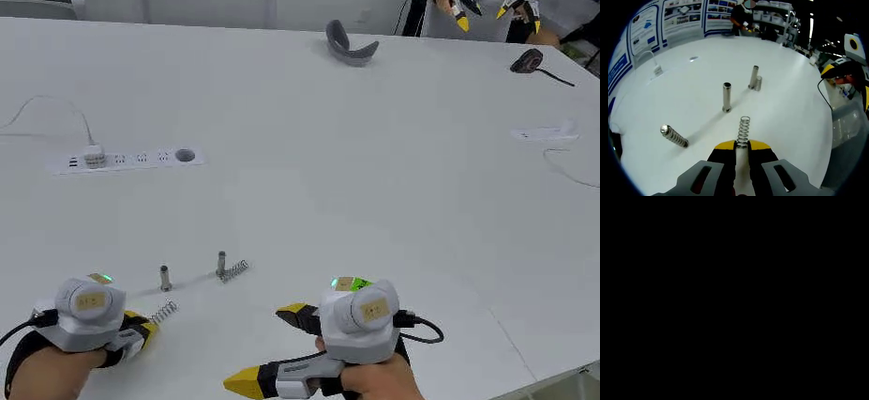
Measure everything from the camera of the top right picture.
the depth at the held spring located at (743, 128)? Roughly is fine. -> 0.14 meters
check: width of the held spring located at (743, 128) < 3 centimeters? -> Yes
